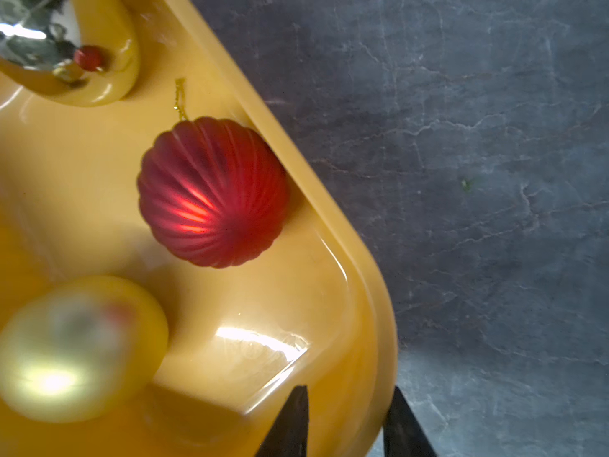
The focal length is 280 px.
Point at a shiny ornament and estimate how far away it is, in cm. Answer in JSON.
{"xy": [82, 344], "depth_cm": 11.5}
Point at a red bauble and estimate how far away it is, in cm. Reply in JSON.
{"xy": [213, 180], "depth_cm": 10.4}
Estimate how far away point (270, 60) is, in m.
0.149
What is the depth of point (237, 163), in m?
0.106
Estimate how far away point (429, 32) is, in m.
0.142
